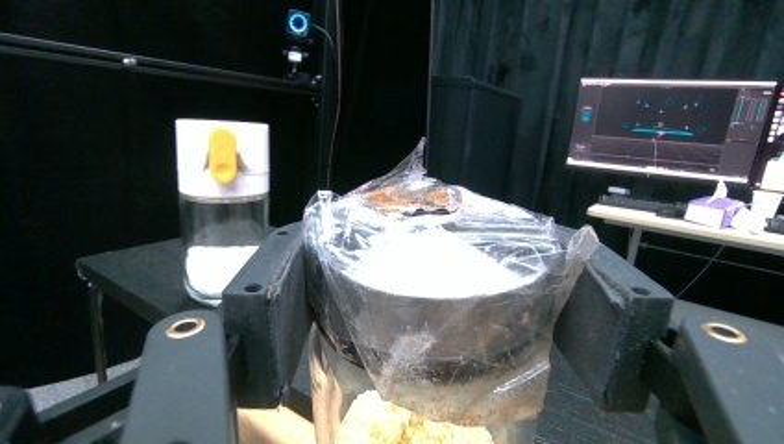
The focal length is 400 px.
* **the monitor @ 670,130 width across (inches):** 13.7
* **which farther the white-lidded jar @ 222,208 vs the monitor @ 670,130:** monitor
